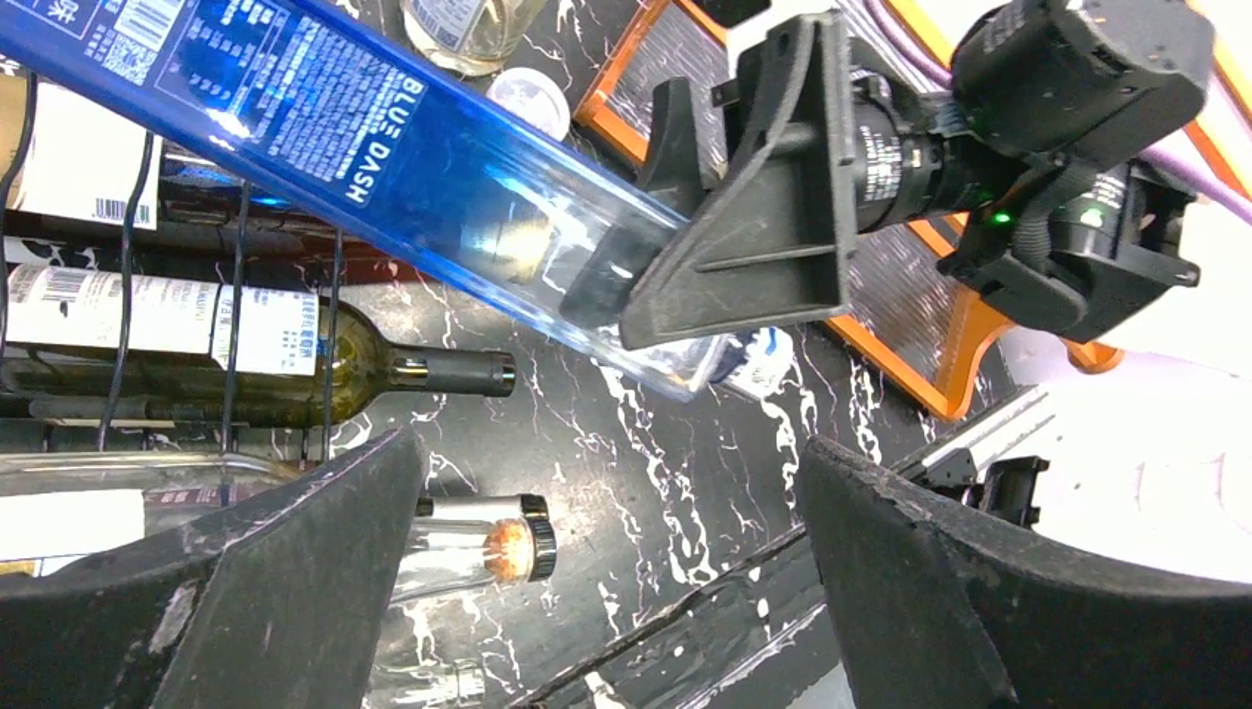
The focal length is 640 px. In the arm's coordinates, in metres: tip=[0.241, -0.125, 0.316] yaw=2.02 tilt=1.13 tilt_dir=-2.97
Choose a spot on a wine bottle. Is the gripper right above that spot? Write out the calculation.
Wine bottle: pixel (62, 299)
Where the gripper would land: (369, 461)
Offset right in the picture ≈ -0.148 m
Offset up in the picture ≈ 0.067 m
Picture right, in the arm's axes = (cos(yaw), sin(yaw)) = (cos(2.02), sin(2.02)) = (-0.434, 0.901)
Picture up, in the arm's axes = (-sin(yaw), cos(yaw)) = (-0.901, -0.434)
Move = offset right × picture right + offset up × picture up = -0.148 × (-0.434, 0.901) + 0.067 × (-0.901, -0.434) = (0.004, -0.162) m
Goal = tip + move = (0.241, -0.125) + (0.004, -0.162) = (0.245, -0.287) m
Distance to move = √(0.004² + (-0.162)²) = 0.162 m
Lined up (within 0.02 m)? 0.162 ≥ 0.02, so no
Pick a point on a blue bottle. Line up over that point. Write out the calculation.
Blue bottle: pixel (267, 81)
Where the gripper would land: (369, 461)
Offset right in the picture ≈ -0.077 m
Offset up in the picture ≈ 0.104 m
Picture right, in the arm's axes = (cos(yaw), sin(yaw)) = (cos(2.02), sin(2.02)) = (-0.434, 0.901)
Picture up, in the arm's axes = (-sin(yaw), cos(yaw)) = (-0.901, -0.434)
Move = offset right × picture right + offset up × picture up = -0.077 × (-0.434, 0.901) + 0.104 × (-0.901, -0.434) = (-0.060, -0.115) m
Goal = tip + move = (0.241, -0.125) + (-0.060, -0.115) = (0.181, -0.240) m
Distance to move = √((-0.060)² + (-0.115)²) = 0.130 m
Lined up to begin with (within 0.02 m)? 0.130 ≥ 0.02, so no
